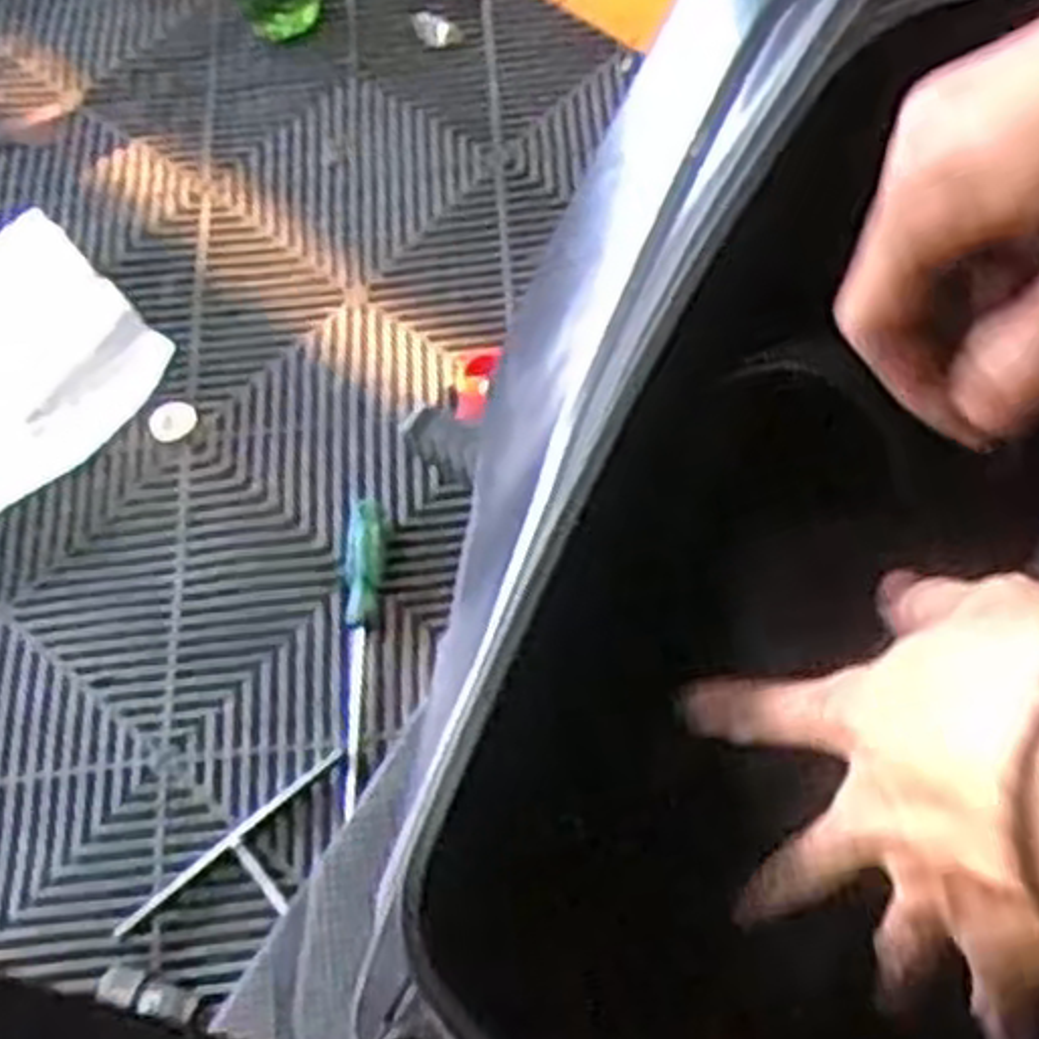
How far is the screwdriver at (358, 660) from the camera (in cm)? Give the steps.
Edge pixels: (356, 500), (356, 808)
Real size across the view: about 24.0 cm
Size in the image = 808 - 500 = 308 px
Focal length: about 1410 px
Distance = focal length * real size / size in the image = 1410 * 24.0 / 308 = 109.9 cm
